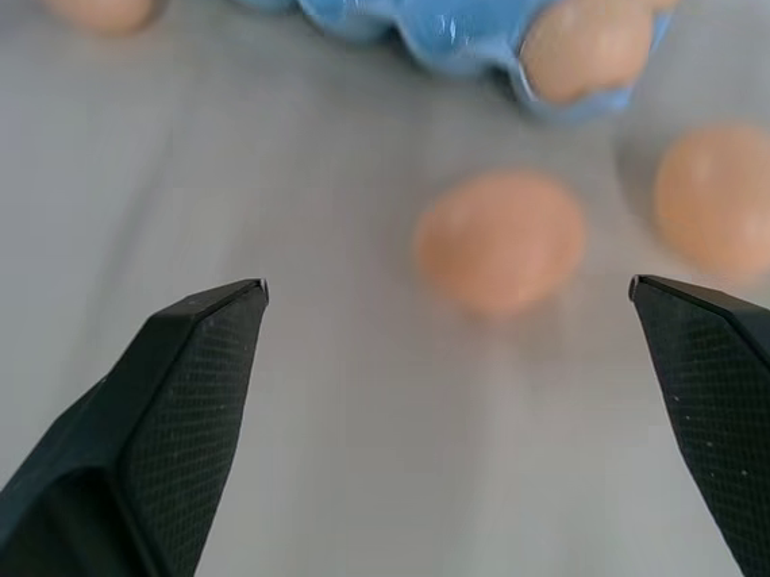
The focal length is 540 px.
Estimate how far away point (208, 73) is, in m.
0.233
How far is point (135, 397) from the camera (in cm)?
6.1
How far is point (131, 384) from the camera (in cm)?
6.3
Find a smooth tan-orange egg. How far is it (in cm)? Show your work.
Pixel: (586, 46)
Opposite edges: (520, 60), (651, 22)
Span in pixels = √((651 - 520)² + (60 - 22)²) = 136 px
Physical span ≈ 4.7 cm
Distance from the camera = focal length × physical span / span in pixels = 540 × 4.7 / 136 = 18.7 cm
